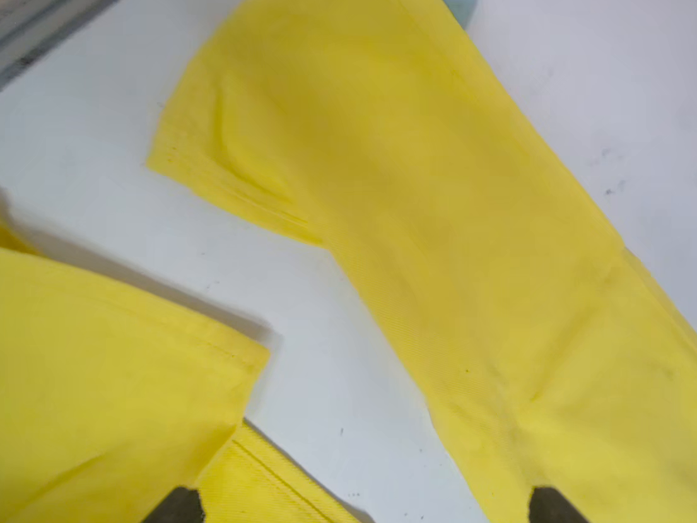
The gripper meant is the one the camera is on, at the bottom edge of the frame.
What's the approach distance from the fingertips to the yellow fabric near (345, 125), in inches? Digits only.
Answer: 8.9
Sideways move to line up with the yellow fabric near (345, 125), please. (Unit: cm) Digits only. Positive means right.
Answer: -1.4
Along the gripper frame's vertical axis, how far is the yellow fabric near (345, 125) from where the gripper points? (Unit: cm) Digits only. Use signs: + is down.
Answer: -4.2
